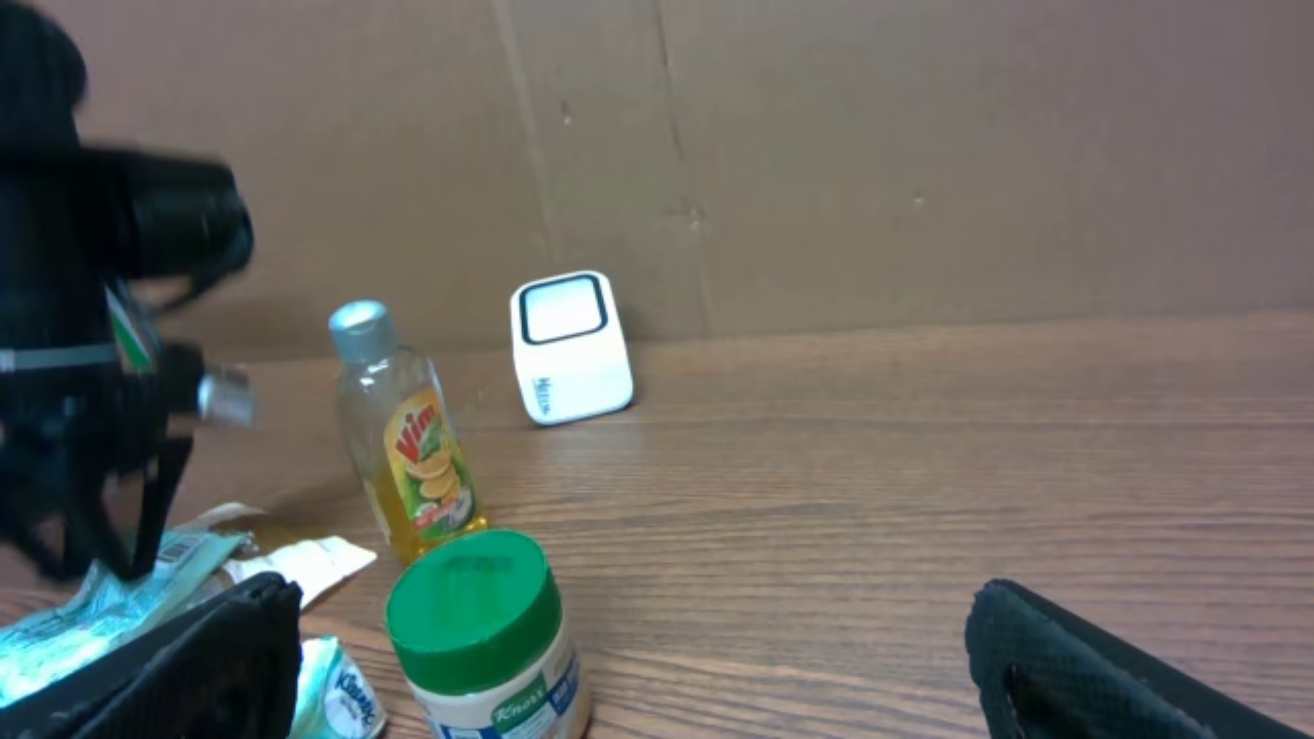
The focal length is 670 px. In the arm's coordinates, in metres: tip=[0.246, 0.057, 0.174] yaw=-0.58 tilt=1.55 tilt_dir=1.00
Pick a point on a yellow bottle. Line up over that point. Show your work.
Yellow bottle: at (403, 448)
Spot straight below the gripper: below the picture
Gap right in the picture: about -0.161 m
Gap up in the picture: about 0.241 m
Picture right, in the arm's axes = (cos(yaw), sin(yaw)) = (cos(-0.58), sin(-0.58)) = (0.836, -0.548)
Picture up, in the arm's axes = (-sin(yaw), cos(yaw)) = (0.548, 0.836)
Move = gap right * picture right + gap up * picture up = -0.161 * (0.836, -0.548) + 0.241 * (0.548, 0.836) = (-0.003, 0.290) m
Target = tip + move = (0.246, 0.057) + (-0.003, 0.290) = (0.243, 0.347) m
Distance to move = sqrt((-0.003)^2 + 0.290^2) = 0.290 m
Lined up before moving (within 0.02 m)? 0.290 >= 0.02, so no
